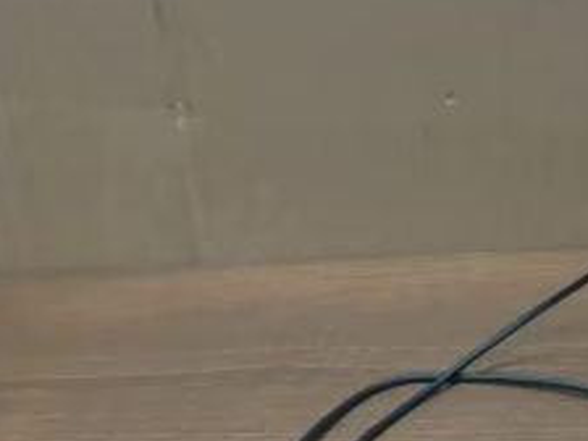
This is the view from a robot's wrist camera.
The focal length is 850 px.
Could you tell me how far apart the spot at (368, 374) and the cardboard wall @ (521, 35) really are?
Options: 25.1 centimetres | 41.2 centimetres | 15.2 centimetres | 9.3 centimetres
25.1 centimetres

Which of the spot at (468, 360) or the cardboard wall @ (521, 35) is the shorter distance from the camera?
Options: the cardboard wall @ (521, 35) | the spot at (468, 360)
the spot at (468, 360)

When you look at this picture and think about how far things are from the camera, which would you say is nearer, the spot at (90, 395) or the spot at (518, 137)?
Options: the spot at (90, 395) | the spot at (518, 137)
the spot at (90, 395)

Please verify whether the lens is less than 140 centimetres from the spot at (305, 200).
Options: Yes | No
Yes

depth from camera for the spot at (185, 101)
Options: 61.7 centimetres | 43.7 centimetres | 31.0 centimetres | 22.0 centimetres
61.7 centimetres

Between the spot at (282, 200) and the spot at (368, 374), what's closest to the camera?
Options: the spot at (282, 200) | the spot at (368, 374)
the spot at (368, 374)

